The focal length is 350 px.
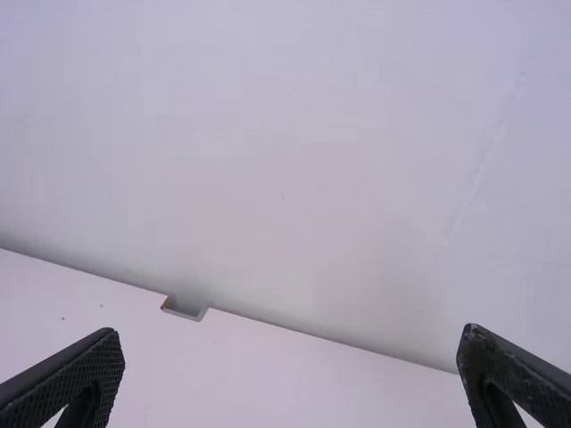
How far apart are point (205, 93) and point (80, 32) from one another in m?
0.161

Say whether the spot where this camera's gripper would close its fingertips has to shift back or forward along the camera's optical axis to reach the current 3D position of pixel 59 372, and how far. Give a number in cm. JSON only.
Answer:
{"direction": "back", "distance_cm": 2.4}

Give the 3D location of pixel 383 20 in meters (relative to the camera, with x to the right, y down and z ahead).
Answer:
(0.091, -0.187, 0.328)

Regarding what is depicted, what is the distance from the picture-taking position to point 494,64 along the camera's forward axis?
325 millimetres

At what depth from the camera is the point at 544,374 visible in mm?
65

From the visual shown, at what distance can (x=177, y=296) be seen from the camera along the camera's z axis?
0.565 metres

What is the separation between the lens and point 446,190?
390mm

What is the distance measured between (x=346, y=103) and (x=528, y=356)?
334 millimetres

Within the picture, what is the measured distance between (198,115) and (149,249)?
23.2cm

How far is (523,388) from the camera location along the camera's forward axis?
0.069m

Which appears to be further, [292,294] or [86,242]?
[86,242]

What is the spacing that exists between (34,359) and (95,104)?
1.054 feet

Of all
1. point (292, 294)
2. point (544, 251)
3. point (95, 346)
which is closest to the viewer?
point (95, 346)

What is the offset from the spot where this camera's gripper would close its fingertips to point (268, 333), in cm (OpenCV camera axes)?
(-2.8, 13.3, 41.2)

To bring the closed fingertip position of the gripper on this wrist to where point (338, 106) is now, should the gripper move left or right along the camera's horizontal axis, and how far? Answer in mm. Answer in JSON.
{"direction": "right", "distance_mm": 55}

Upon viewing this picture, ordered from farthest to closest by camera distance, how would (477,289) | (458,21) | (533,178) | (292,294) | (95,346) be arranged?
(292,294)
(477,289)
(533,178)
(458,21)
(95,346)

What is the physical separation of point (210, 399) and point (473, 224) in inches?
14.55

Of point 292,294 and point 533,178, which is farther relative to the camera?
point 292,294

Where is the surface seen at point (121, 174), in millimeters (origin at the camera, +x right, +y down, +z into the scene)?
(-226, -60, 478)

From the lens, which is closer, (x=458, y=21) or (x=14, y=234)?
(x=458, y=21)

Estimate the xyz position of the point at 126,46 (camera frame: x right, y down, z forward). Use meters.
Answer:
(-0.182, -0.195, 0.394)

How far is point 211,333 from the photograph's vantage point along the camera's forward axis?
49.3cm

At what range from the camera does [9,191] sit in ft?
1.764

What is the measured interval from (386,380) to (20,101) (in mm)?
614

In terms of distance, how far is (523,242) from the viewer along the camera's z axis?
15.71 inches

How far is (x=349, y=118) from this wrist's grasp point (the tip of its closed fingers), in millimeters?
323

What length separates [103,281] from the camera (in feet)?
1.783
